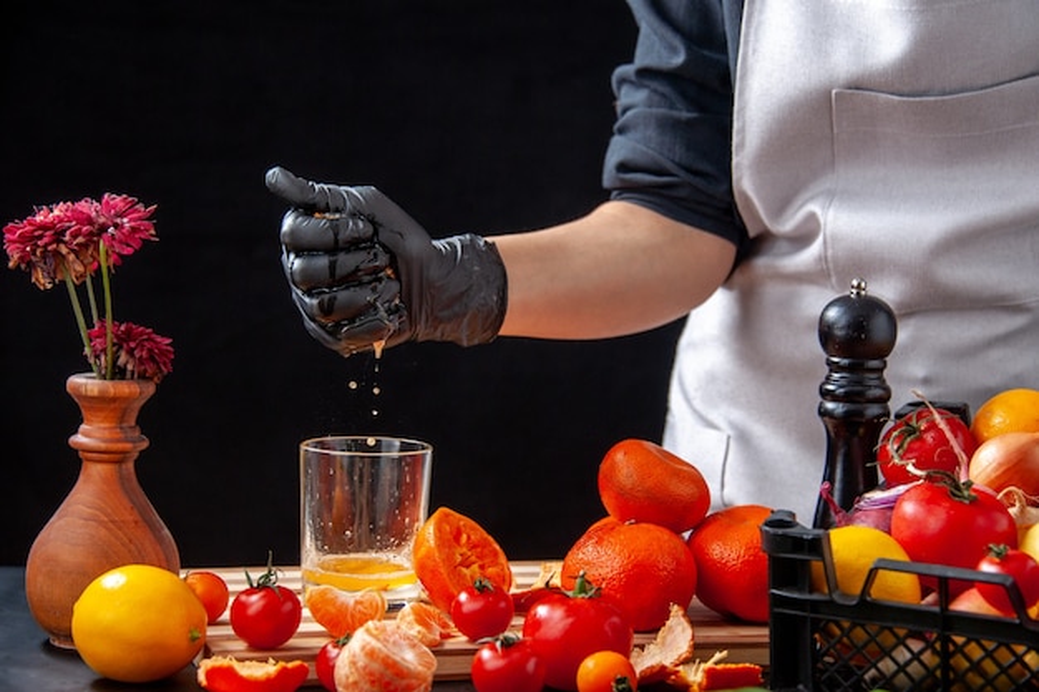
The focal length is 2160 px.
Measure the straight-line distance from the tangerine at 634,570 to the wooden pepper grinder at 853,392.
About 0.17 metres.
Does the glass cup fit in 0.1 metres of space side to side? Reply YES or NO.
YES.
Can u tell how long the tangerine at 634,570 is
About 0.08 metres.
Which is closer: the red tomato at 951,523, the tangerine at 634,570?
The red tomato.
Estimate the physical length of the red tomato at 951,523 from the picture.
About 0.07 metres.
